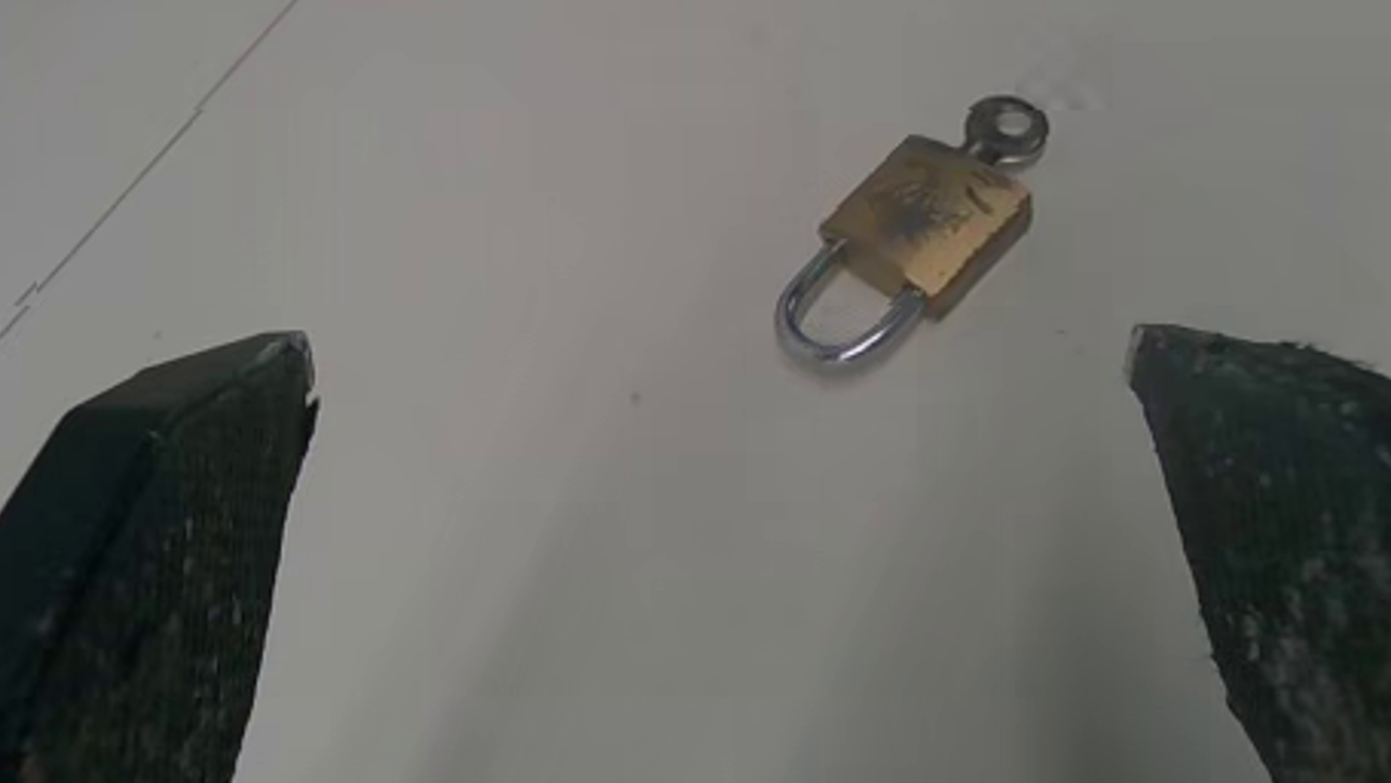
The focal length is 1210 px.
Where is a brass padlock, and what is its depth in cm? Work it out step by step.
Location: (940, 209)
Opposite edges: (864, 181), (970, 287)
Size in the image = sqrt((970 - 864)^2 + (287 - 181)^2) = 150 px
Actual size ≈ 2.4 cm
Distance from the camera = focal length * actual size / size in the image = 1210 * 2.4 / 150 = 19.4 cm
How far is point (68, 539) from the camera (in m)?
0.065
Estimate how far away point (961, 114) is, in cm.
20.4
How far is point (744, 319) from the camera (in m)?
0.195
